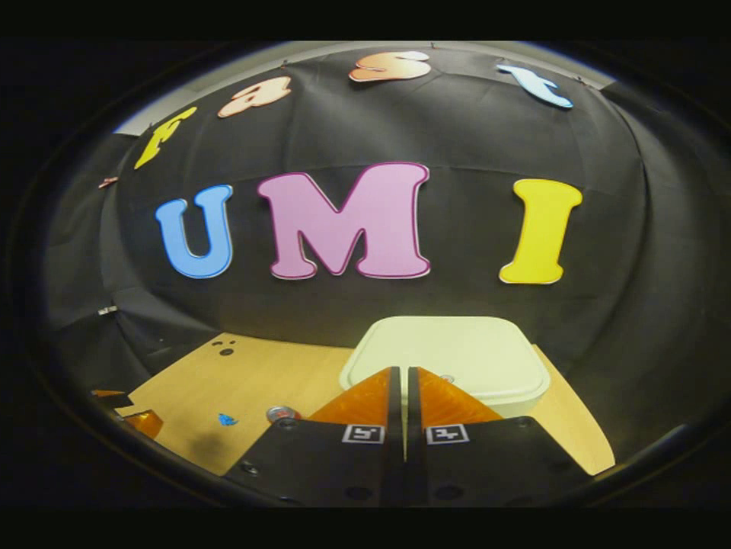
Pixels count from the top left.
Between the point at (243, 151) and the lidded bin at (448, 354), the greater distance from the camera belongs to the point at (243, 151).
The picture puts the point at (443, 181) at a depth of 420 millimeters.
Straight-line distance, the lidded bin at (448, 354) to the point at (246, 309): 653 millimeters.
